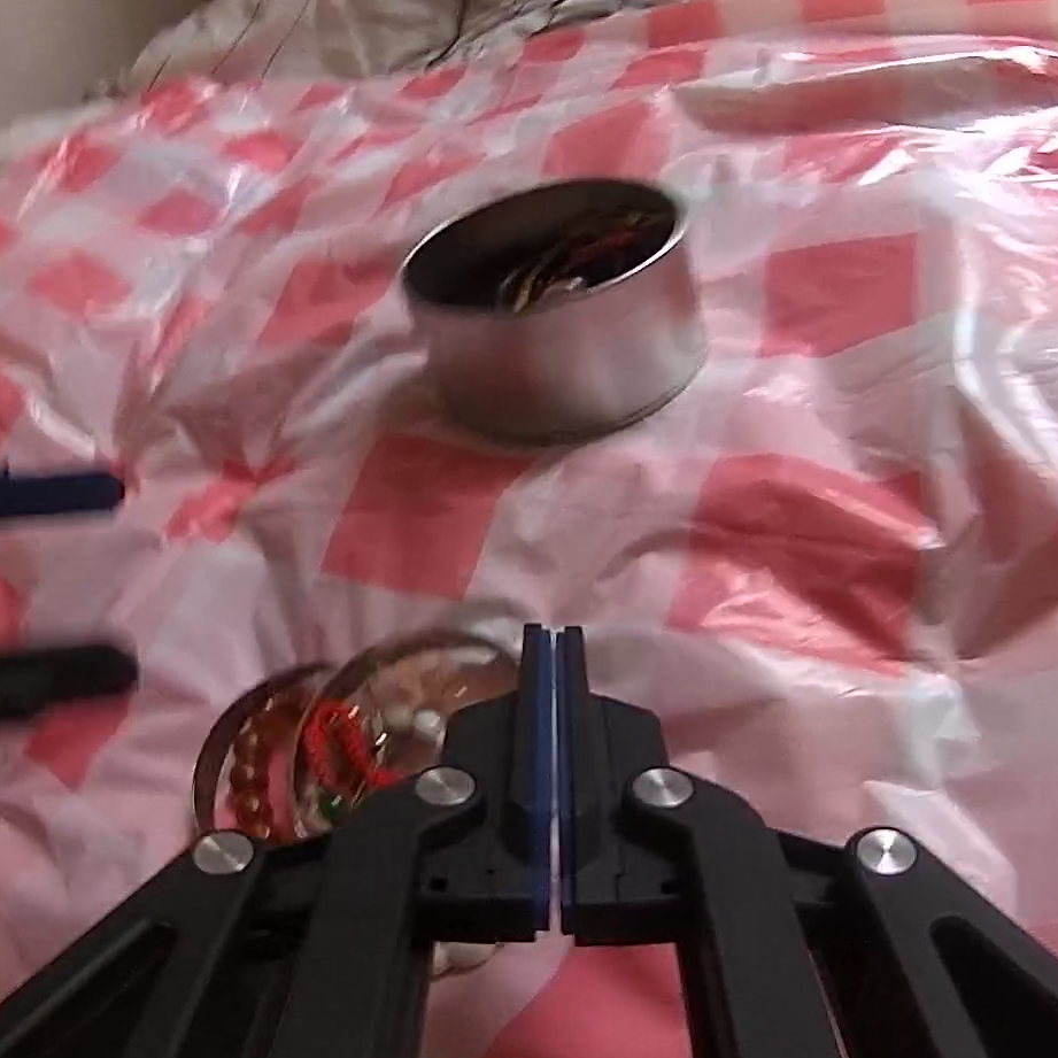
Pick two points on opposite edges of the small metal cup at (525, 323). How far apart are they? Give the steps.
True size ≈ 8.6 cm
Edges: (428, 351), (692, 276)
Size in the image = √((692 - 428)² + (351 - 276)²) = 274 px
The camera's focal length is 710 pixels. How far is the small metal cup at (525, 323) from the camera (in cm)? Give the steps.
Distance from the camera = focal length · true size / size in the image = 710 · 8.6 / 274 = 22.3 cm
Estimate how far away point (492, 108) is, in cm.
45.1
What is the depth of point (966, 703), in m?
0.127
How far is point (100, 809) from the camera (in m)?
0.173
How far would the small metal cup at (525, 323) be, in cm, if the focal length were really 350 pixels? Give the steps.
Distance from the camera = focal length · true size / size in the image = 350 · 8.6 / 274 = 11.0 cm
